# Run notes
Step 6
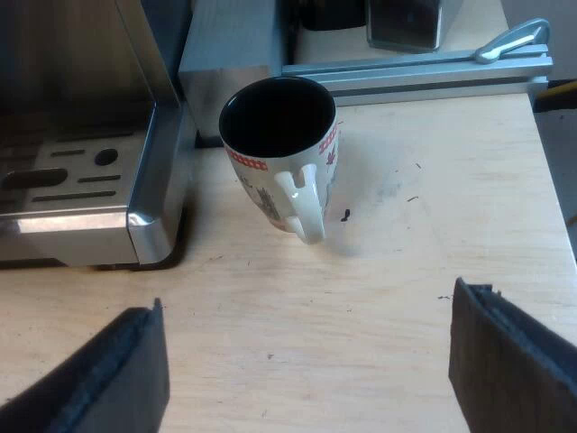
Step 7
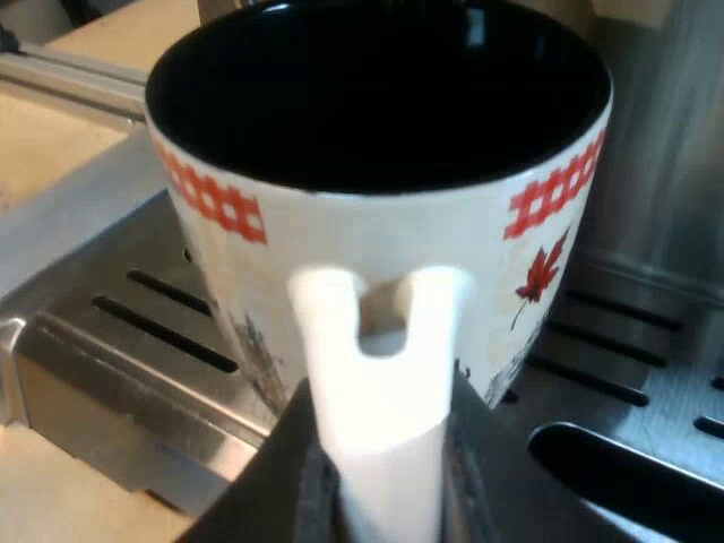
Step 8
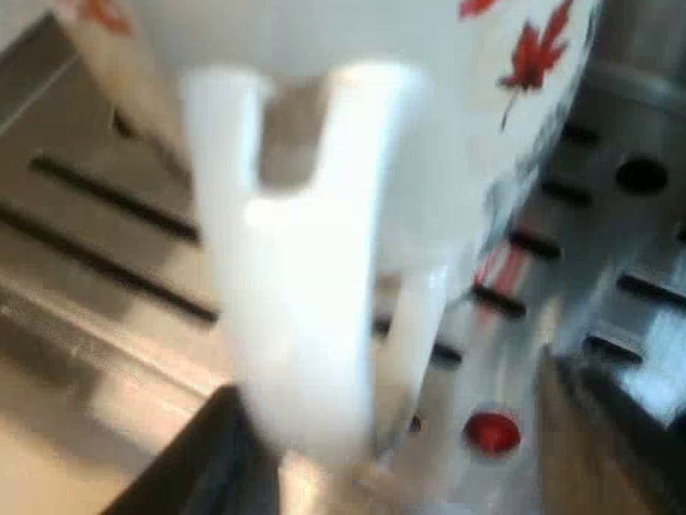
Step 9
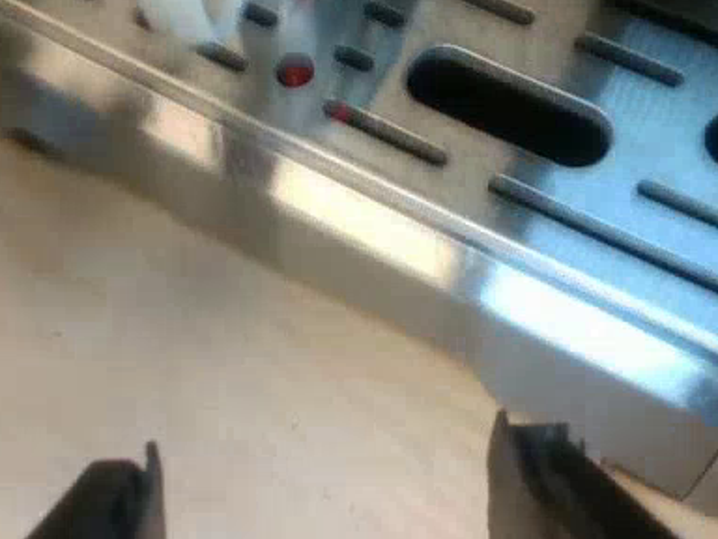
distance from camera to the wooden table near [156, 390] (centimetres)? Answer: 35.2cm
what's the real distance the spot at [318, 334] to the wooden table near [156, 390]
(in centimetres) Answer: 5.4cm
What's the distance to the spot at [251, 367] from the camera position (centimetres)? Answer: 35.3cm
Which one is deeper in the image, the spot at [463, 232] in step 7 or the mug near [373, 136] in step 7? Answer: the mug near [373, 136] in step 7
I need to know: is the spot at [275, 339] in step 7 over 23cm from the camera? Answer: no
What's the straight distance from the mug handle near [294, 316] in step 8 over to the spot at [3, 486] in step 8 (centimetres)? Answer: 16.5cm
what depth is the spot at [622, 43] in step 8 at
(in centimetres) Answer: 20.2cm
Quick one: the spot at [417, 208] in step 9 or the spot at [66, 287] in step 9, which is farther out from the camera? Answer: the spot at [66, 287] in step 9
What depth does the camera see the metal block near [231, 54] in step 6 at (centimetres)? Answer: 46.9cm
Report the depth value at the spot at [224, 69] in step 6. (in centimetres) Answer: 45.9cm
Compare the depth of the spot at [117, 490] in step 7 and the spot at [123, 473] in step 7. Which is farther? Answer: the spot at [117, 490] in step 7
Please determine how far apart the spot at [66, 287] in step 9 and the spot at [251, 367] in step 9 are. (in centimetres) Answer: 6.8cm
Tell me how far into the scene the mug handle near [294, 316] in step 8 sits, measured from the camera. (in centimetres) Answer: 10.6cm
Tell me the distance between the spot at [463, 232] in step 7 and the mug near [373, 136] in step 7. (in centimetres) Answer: 8.3cm
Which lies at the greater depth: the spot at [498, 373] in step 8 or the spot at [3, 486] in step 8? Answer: the spot at [3, 486] in step 8
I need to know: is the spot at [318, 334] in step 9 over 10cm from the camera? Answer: yes
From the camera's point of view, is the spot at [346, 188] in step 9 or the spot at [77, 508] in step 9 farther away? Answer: the spot at [346, 188] in step 9
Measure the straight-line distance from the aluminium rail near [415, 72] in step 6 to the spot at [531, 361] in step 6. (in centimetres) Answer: 45.7cm
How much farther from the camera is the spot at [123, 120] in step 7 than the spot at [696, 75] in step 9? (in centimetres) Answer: 12.6cm
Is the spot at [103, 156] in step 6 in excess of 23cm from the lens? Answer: yes
